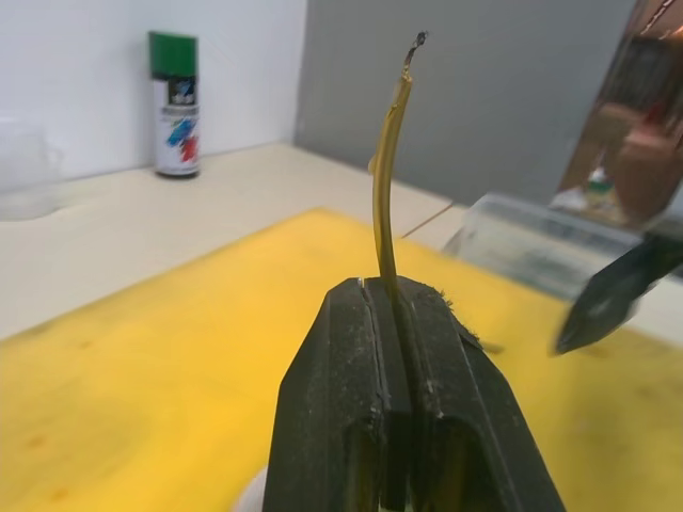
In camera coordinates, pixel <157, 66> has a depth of 0.537 m.
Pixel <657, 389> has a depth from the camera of 0.332 m.
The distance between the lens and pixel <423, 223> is 0.608 m.
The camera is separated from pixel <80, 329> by 0.295 m.
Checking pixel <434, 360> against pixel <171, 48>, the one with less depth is pixel <434, 360>.
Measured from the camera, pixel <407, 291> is 0.077 m away.
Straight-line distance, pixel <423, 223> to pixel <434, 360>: 0.557 m.
